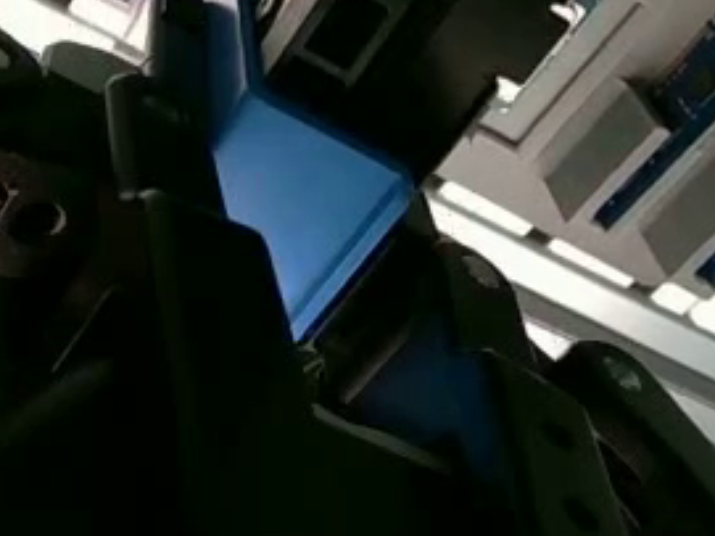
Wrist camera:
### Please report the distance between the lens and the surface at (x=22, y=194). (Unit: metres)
Approximately 0.103 metres

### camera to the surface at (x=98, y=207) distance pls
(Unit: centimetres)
Approximately 10.2 centimetres

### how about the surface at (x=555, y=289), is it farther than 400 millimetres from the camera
Nope

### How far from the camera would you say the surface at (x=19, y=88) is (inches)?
Approximately 4.1 inches

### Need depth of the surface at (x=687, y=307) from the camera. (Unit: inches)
Approximately 13.8 inches

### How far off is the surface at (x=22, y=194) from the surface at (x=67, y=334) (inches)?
Approximately 0.6 inches

